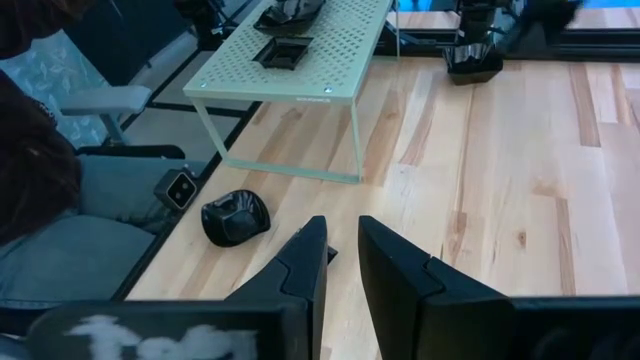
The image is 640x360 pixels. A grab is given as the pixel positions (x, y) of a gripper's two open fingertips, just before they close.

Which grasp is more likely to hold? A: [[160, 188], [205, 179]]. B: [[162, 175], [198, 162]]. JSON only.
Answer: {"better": "A", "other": "slips"}

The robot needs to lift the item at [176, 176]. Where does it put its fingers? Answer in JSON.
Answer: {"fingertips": [[158, 207], [196, 163]]}

